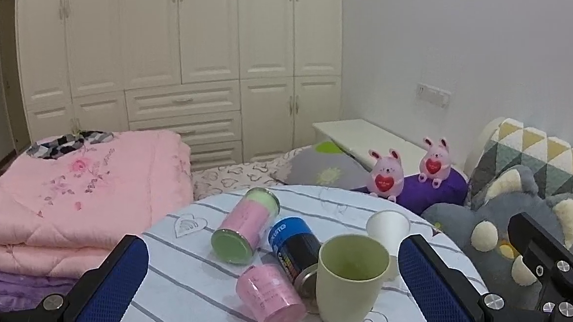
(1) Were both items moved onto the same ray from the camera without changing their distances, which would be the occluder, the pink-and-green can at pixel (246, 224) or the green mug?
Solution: The green mug
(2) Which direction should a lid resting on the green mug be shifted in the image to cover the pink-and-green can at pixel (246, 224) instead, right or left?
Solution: Left
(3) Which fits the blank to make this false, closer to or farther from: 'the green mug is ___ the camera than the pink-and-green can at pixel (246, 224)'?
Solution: Farther from
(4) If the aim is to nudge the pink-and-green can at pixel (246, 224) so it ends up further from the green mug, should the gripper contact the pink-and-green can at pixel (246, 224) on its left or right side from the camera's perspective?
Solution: Right
